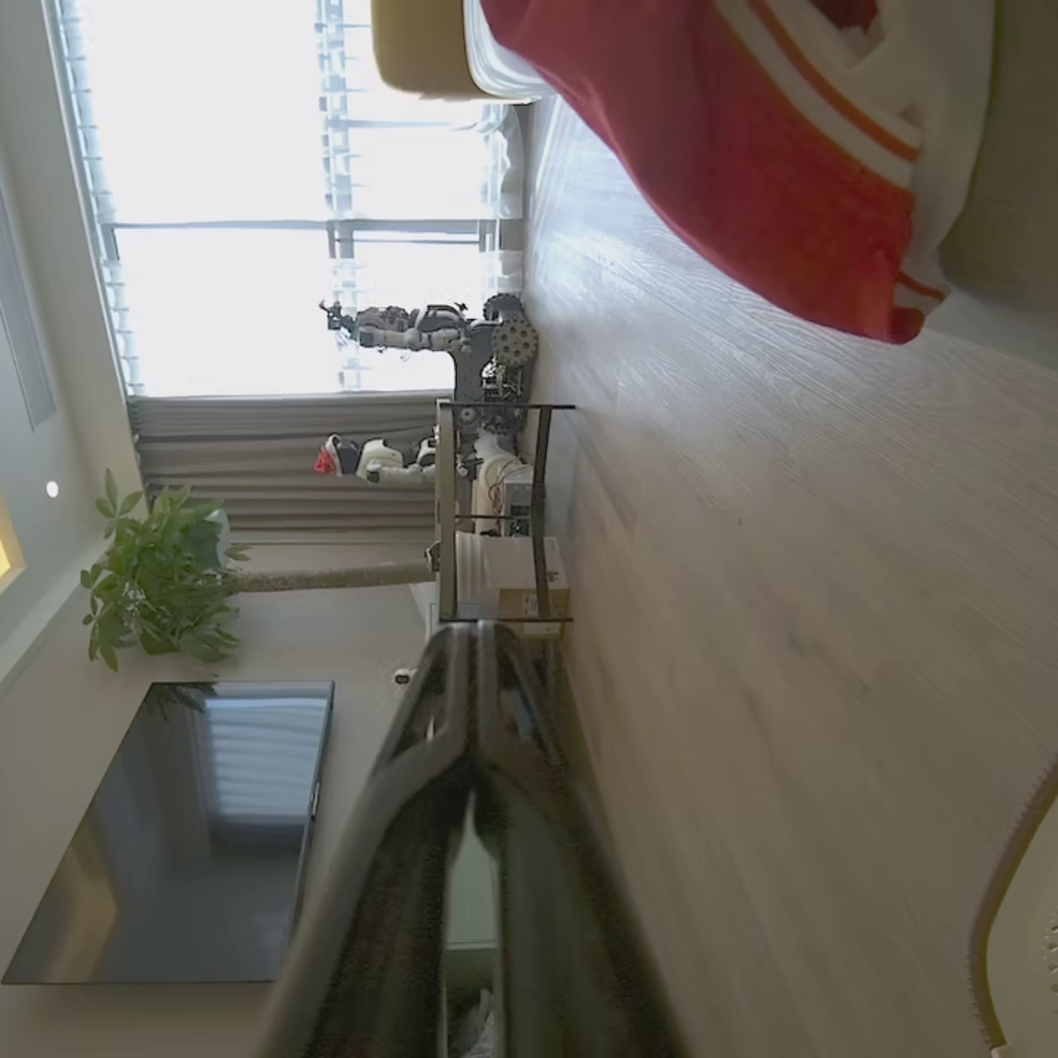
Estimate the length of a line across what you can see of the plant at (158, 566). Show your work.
True size: about 71.1 cm
Endpoints: (80, 573), (219, 561)
Size in pixels = sqrt((219 - 80)^2 + (573 - 561)^2) = 140 px
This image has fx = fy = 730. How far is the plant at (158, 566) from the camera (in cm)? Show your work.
Distance from the camera = focal length * true size / size in pixels = 730 * 71.1 / 140 = 370.7 cm
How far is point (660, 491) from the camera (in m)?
1.59
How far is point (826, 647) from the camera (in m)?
0.93
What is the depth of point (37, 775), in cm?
296.3
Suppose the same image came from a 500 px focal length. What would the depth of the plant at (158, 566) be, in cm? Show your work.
Distance from the camera = focal length * true size / size in pixels = 500 * 71.1 / 140 = 253.9 cm
